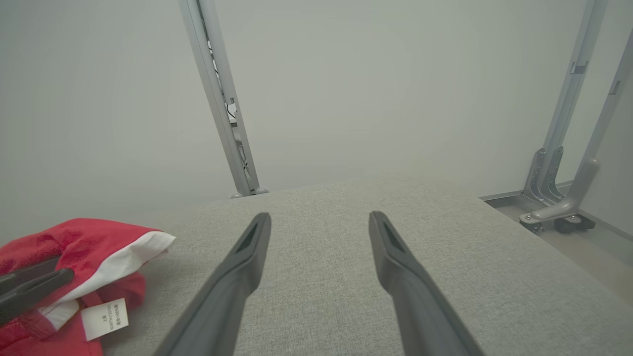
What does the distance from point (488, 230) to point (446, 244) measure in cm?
6.6

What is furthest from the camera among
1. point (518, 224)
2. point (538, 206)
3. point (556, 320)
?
point (538, 206)

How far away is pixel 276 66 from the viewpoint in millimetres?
606

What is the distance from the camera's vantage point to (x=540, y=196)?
2.731 ft

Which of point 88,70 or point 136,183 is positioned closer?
point 88,70

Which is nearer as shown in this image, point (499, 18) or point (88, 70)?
point (88, 70)

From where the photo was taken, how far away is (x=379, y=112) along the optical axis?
691 millimetres

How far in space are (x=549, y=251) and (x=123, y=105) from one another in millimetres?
842

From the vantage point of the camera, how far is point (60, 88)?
0.547 metres

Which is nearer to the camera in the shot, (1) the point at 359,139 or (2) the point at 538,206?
(1) the point at 359,139

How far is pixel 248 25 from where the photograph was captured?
0.560 meters

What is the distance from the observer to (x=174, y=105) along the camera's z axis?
0.606m

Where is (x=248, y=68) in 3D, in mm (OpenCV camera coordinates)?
(-168, -315, 601)

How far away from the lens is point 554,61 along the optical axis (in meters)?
0.678

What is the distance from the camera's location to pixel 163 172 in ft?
2.212

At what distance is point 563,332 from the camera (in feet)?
0.574

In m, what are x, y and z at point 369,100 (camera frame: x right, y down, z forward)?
(0.146, -0.265, 0.672)

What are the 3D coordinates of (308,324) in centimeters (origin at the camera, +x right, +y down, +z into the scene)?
(-0.6, 10.7, 20.2)

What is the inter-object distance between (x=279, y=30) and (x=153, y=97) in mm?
347

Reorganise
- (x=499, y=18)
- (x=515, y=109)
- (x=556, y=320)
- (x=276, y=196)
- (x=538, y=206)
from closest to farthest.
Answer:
(x=556, y=320) → (x=276, y=196) → (x=499, y=18) → (x=515, y=109) → (x=538, y=206)

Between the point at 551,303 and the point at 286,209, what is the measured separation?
0.313m

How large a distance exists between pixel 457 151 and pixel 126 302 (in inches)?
34.39

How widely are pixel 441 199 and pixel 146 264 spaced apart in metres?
0.404
